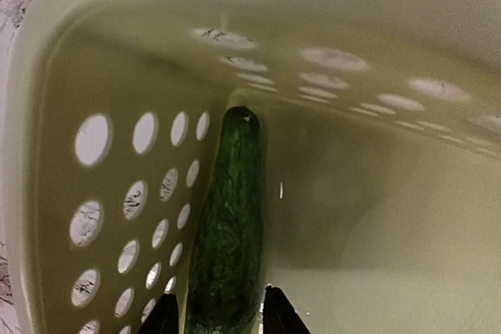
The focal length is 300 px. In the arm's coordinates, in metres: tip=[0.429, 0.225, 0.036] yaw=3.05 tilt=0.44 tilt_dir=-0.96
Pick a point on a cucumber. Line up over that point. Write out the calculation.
Cucumber: pixel (225, 266)
Where the gripper would land: (217, 305)
Gap right in the picture ≈ 0.002 m
Gap up in the picture ≈ 0.013 m
Picture right, in the arm's axes = (cos(yaw), sin(yaw)) = (cos(3.05), sin(3.05)) = (-0.996, 0.091)
Picture up, in the arm's axes = (-sin(yaw), cos(yaw)) = (-0.091, -0.996)
Move = gap right × picture right + gap up × picture up = 0.002 × (-0.996, 0.091) + 0.013 × (-0.091, -0.996) = (-0.003, -0.013) m
Target = tip + move = (0.429, 0.225) + (-0.003, -0.013) = (0.426, 0.212) m
Distance to move = √((-0.003)² + (-0.013)²) = 0.013 m
Lined up before moving (within 0.02 m)? 0.013 < 0.02, so yes
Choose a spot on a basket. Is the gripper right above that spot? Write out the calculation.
Basket: pixel (126, 141)
Where the gripper would land: (217, 305)
Gap right in the picture ≈ -0.010 m
Gap up in the picture ≈ 0.057 m
Picture right, in the arm's axes = (cos(yaw), sin(yaw)) = (cos(3.05), sin(3.05)) = (-0.996, 0.091)
Picture up, in the arm's axes = (-sin(yaw), cos(yaw)) = (-0.091, -0.996)
Move = gap right × picture right + gap up × picture up = -0.010 × (-0.996, 0.091) + 0.057 × (-0.091, -0.996) = (0.005, -0.058) m
Target = tip + move = (0.429, 0.225) + (0.005, -0.058) = (0.434, 0.167) m
Distance to move = √(0.005² + (-0.058)²) = 0.058 m
Lined up (within 0.02 m)? 0.058 ≥ 0.02, so no
